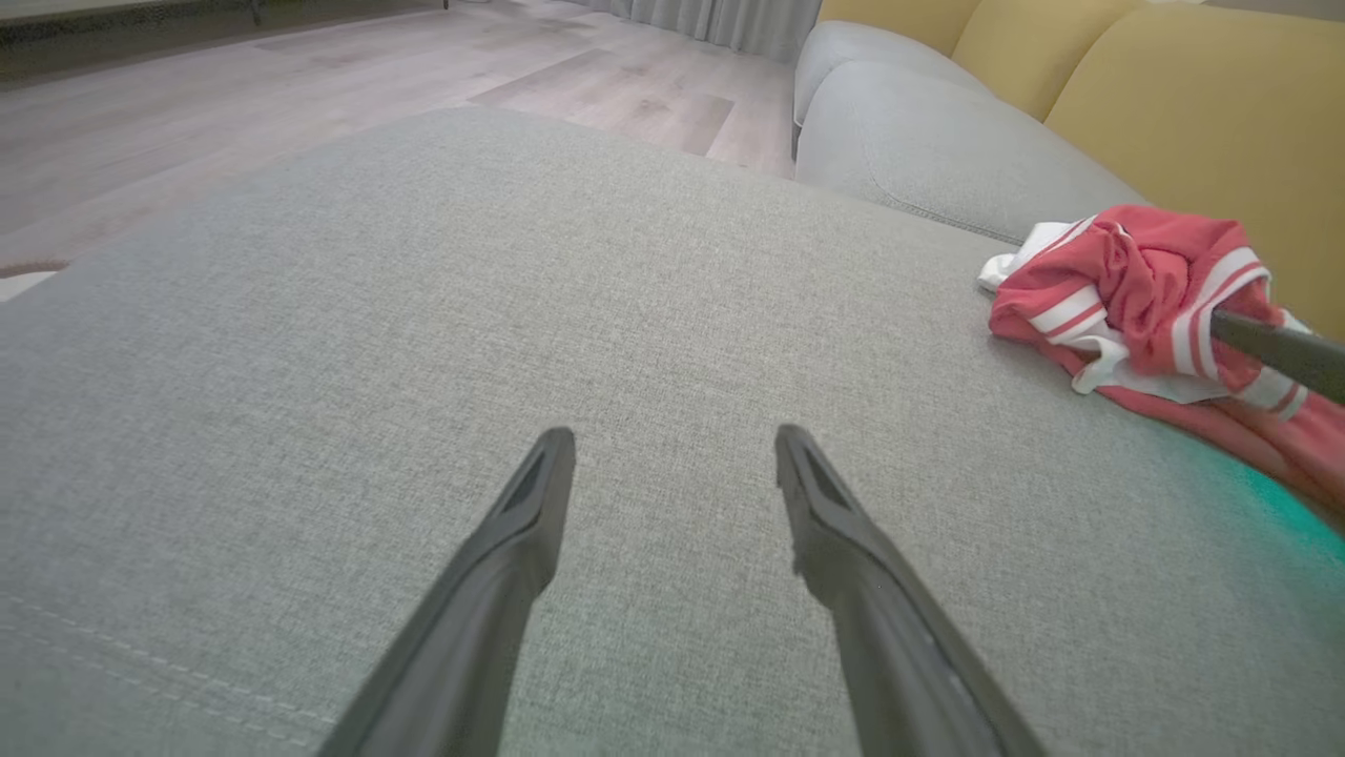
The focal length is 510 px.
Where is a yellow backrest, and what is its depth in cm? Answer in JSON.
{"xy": [1202, 98], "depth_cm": 84.5}
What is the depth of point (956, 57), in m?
2.186
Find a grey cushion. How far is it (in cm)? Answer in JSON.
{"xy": [917, 145], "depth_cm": 70.6}
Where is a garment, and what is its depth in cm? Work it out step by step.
Pixel: (1114, 285)
Opposite edges: (1151, 415), (1238, 224)
Size in the image = √((1238 - 1151)² + (415 - 224)²) = 210 px
Real size ≈ 10.5 cm
Distance from the camera = focal length × real size / size in the image = 510 × 10.5 / 210 = 25.5 cm
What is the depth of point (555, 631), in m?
0.150
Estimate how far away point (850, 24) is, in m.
2.092
